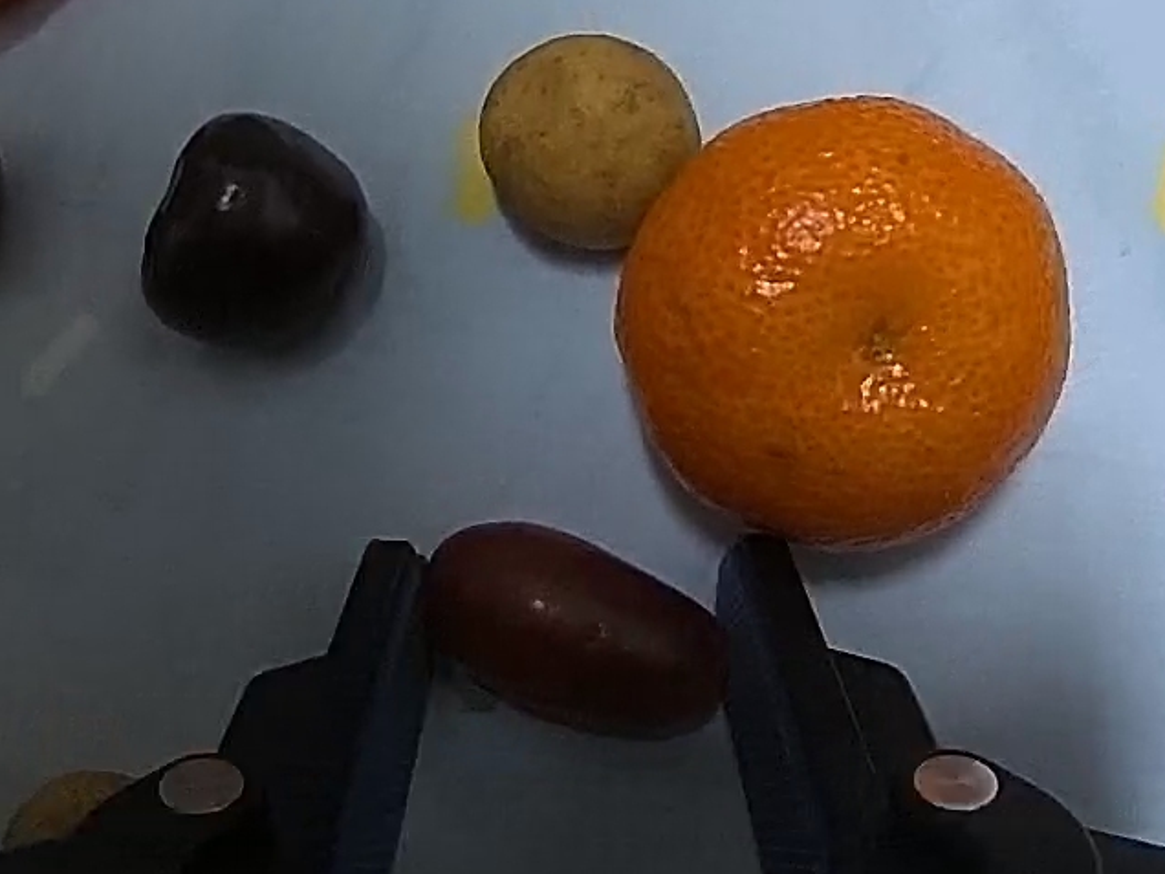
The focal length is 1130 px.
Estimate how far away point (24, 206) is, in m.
0.158
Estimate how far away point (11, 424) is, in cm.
14.3
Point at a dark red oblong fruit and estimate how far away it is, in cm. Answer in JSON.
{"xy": [550, 622], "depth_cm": 10.9}
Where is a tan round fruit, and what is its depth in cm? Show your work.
Pixel: (590, 127)
Endpoints: (517, 224), (642, 50)
Span in pixels = √((642 − 517)² + (224 − 50)²) = 214 px
Real span ≈ 2.6 cm
Distance = focal length × real span / span in pixels = 1130 × 2.6 / 214 = 13.7 cm
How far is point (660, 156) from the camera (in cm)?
13.2
